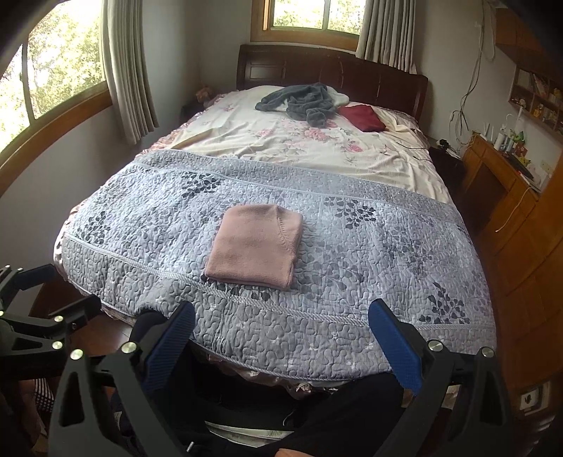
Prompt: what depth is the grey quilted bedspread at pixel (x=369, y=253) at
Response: 60.4 cm from the camera.

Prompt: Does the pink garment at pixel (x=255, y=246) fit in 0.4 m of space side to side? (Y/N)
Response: Y

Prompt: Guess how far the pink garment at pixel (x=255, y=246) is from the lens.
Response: About 55.4 cm from the camera.

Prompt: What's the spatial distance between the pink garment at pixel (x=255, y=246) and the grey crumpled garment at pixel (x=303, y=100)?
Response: 129.5 cm

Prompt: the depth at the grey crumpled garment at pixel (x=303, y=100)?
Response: The depth is 132.0 cm.

